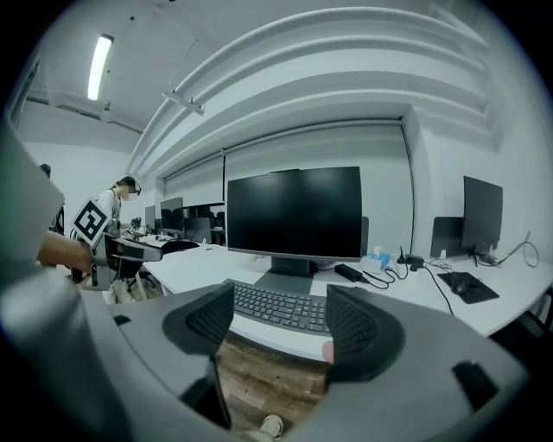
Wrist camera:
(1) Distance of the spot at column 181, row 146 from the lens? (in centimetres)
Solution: 143.1 cm
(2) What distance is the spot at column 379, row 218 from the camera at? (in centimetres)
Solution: 83.9 cm
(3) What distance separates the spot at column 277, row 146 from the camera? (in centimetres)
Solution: 112.4 cm
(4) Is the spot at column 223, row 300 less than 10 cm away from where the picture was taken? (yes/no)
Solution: Yes
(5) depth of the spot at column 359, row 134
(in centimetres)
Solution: 83.8 cm
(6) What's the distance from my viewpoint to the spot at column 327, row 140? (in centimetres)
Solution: 94.9 cm
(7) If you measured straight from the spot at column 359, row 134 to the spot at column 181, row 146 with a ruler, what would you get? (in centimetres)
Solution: 210.7 cm
